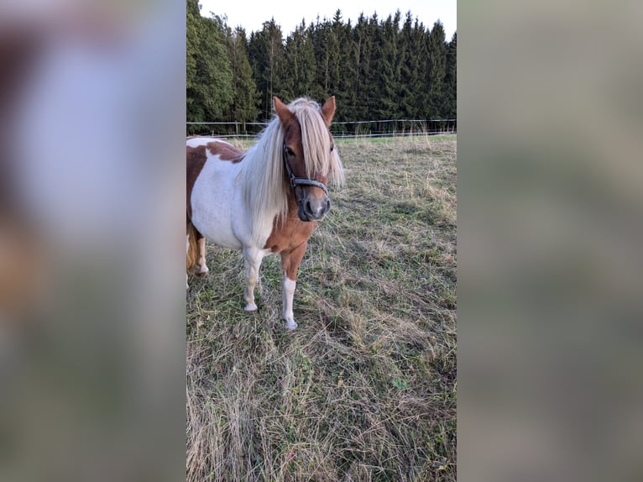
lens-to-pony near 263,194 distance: 177 centimetres
